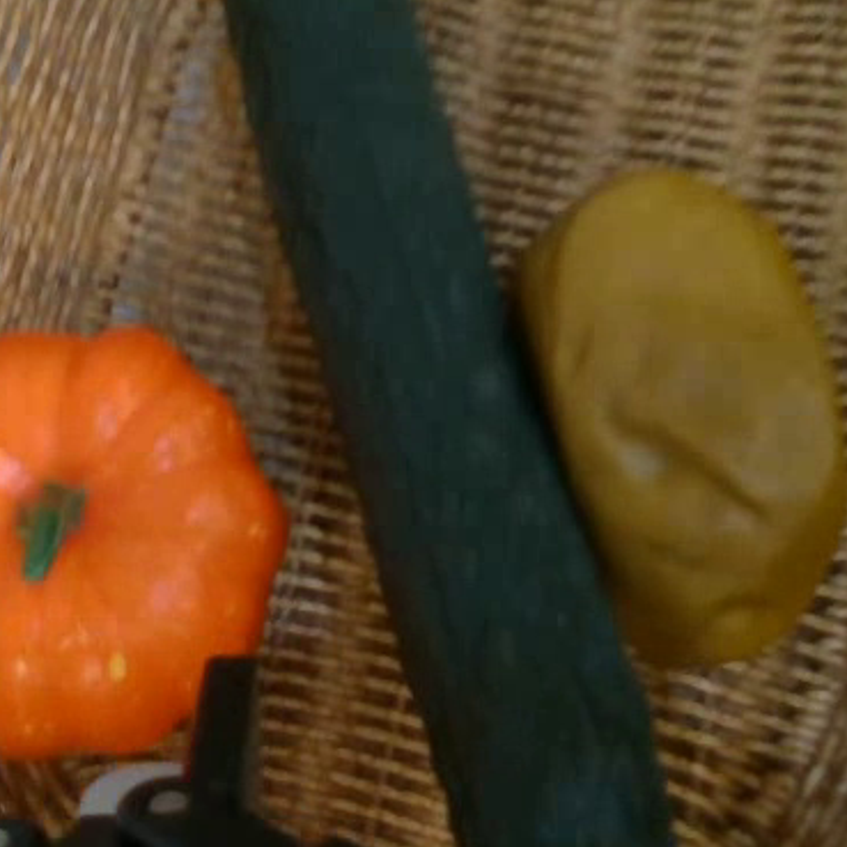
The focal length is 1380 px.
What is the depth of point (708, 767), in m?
0.27
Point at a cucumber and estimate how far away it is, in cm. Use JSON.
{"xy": [416, 361], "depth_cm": 24.0}
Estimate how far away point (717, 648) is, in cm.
23.9
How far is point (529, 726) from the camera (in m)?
0.22
